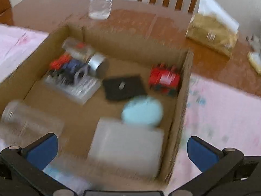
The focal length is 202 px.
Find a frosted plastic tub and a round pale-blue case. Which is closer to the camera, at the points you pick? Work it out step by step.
Frosted plastic tub: at (127, 145), depth ≈ 23.0 cm
Round pale-blue case: at (142, 111), depth ≈ 28.0 cm
Compare the depths: 23.0 < 28.0
Closer to the camera: frosted plastic tub
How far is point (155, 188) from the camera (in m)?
0.186
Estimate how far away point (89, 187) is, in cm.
24.1
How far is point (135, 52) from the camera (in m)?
0.380
